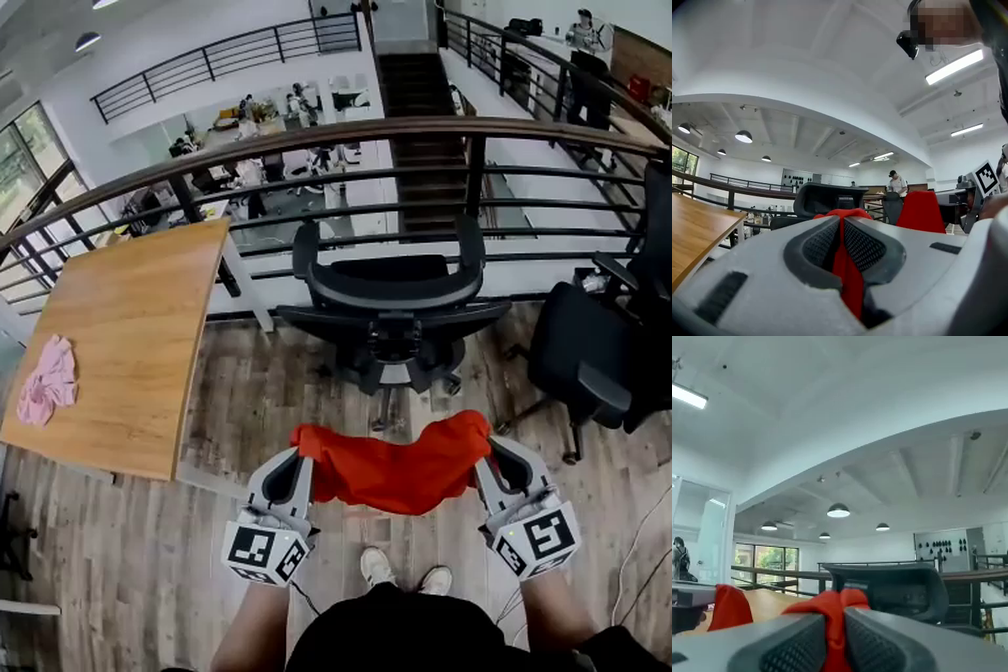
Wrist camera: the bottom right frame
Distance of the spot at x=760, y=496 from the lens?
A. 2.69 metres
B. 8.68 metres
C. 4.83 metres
A
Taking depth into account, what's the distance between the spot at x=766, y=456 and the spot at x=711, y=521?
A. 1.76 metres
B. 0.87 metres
A
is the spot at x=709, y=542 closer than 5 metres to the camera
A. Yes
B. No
A
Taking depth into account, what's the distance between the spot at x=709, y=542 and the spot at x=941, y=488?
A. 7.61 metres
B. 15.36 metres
A
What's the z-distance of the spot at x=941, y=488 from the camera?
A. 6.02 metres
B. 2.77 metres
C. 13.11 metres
A
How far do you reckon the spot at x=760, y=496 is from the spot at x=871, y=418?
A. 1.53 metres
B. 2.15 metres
B
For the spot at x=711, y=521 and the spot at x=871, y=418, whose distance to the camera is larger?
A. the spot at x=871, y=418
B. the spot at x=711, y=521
B
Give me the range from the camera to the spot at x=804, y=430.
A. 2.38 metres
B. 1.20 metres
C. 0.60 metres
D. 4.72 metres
A
